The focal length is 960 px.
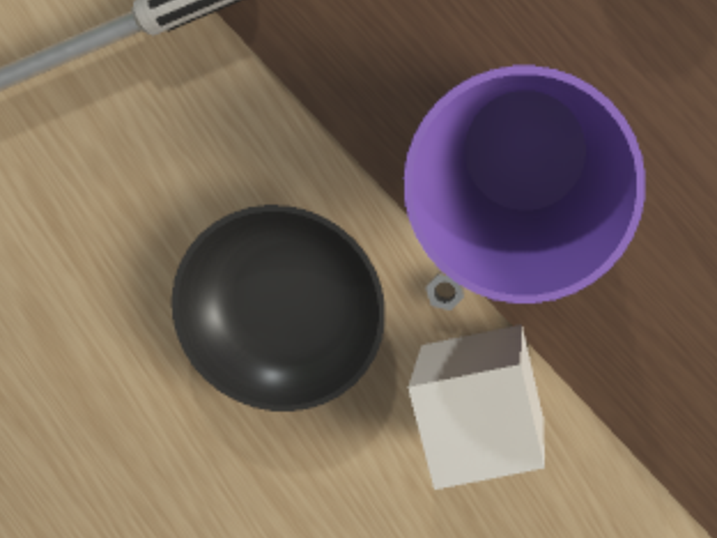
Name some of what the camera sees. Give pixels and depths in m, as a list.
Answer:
- screwdriver (143, 17): 0.433 m
- bowl (279, 309): 0.476 m
- cup (525, 185): 0.437 m
- block (479, 408): 0.417 m
- nut (444, 300): 0.461 m

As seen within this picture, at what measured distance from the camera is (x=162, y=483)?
1.691ft

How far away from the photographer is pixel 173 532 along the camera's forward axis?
521mm

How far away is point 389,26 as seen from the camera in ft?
1.420

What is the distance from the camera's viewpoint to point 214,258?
1.531ft

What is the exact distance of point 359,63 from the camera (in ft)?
1.442

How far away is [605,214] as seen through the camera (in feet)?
1.224
